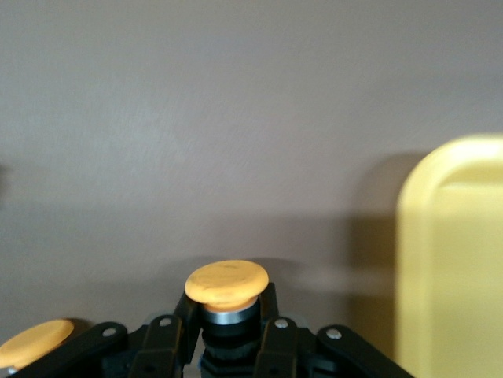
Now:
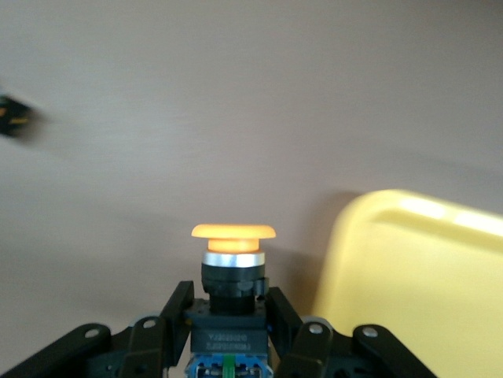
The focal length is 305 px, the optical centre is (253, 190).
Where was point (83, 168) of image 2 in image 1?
[61, 215]
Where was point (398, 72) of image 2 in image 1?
out of view
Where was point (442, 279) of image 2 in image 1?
out of view
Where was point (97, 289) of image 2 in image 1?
hidden
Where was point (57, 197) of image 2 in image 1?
[43, 257]
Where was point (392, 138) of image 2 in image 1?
[445, 63]
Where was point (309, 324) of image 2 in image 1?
on the gripper
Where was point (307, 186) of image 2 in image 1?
[343, 162]
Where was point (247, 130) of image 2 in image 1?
[244, 111]
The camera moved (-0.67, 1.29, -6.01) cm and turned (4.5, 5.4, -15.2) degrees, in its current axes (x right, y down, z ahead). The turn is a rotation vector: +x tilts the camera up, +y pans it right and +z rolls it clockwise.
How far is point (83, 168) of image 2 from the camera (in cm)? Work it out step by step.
Match in image 1: (61, 215)
Lens distortion: small
Corrected for the turn = (61, 215) rotated by (-4.5, -5.4, 15.2) degrees = (15, 182)
Parallax in x = 15 - 83 = -68 px
Pixels from centre = 15 - 253 = -238 px
Depth = (focal length * move right - pixels from centre * move ahead) / parallax = (305 * (-0.67) - (-238) * (-6.01)) / (-68) = (-204.35 - 1430.38) / (-68) = -1634.73 / (-68) = 24.0 cm
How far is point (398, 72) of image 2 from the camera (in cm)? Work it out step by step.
Match in image 1: out of view, so can't triangulate
Depth by eye: about 25.1 cm
